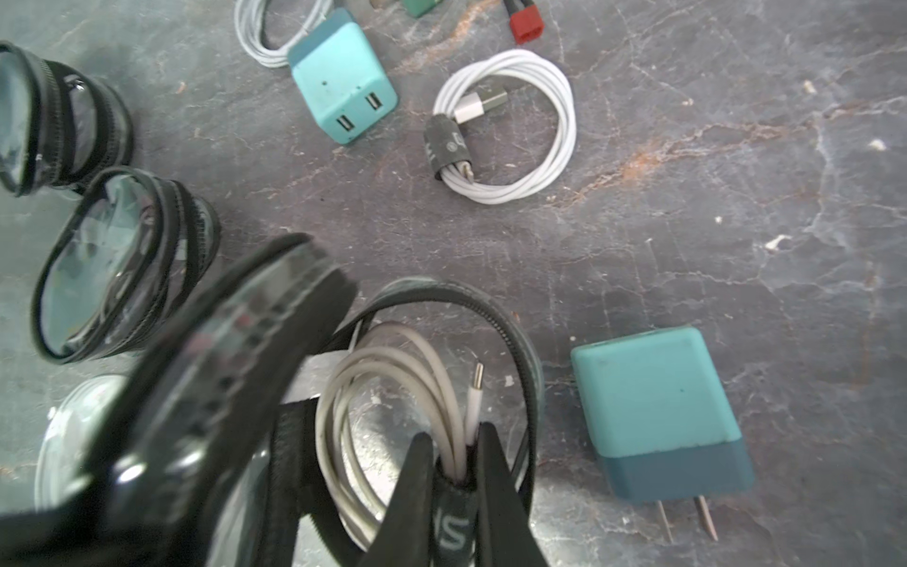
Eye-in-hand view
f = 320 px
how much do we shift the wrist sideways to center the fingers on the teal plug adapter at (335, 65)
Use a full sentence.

To be in line with the teal plug adapter at (335, 65), the fingertips should slide 5.5 centimeters left.

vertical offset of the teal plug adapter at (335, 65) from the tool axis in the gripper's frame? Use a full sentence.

For the arm to point straight at the teal plug adapter at (335, 65), its up/down shift in the gripper's own frame is 10.4 centimeters up.

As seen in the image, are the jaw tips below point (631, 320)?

Yes.

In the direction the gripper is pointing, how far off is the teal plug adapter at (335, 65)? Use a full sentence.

Ignoring sideways offset, the teal plug adapter at (335, 65) is ahead of the fingertips along the approach axis by 11.7 centimeters.

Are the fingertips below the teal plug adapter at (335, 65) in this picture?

Yes.

